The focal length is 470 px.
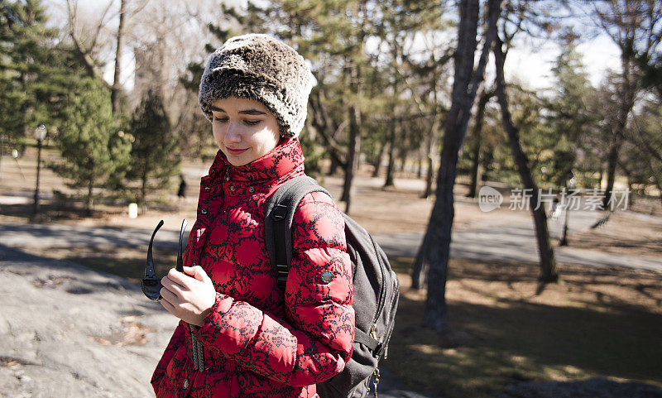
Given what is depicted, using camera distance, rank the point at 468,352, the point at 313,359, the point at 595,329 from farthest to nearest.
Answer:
the point at 595,329, the point at 468,352, the point at 313,359

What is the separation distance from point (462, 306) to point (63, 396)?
27.0ft

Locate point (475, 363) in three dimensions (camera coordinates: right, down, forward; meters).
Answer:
(2.01, 2.30, 6.57)

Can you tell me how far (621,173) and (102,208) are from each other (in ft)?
56.0

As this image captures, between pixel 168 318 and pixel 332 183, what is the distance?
29.4 metres

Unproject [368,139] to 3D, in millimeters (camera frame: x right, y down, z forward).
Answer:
(2927, -4632, 36625)

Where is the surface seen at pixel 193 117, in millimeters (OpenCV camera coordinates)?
(-8454, -5026, 28906)

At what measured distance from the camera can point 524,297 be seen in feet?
35.3

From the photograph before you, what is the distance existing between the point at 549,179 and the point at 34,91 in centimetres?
3102

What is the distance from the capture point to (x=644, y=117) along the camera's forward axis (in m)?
17.8

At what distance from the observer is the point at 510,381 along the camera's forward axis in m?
6.01

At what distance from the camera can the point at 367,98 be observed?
16.0 m

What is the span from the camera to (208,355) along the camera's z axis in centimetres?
142

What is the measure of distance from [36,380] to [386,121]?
9656 millimetres

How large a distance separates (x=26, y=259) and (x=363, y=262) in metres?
5.64

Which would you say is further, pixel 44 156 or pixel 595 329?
pixel 44 156

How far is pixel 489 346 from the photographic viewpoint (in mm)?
7438

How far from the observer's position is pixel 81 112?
14.3 m

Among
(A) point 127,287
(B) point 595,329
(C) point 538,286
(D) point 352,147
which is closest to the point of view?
(A) point 127,287

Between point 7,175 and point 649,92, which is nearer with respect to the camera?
point 649,92

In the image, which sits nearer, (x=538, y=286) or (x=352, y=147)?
(x=538, y=286)

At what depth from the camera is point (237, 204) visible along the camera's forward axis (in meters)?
1.44

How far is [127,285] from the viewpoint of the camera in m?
5.66
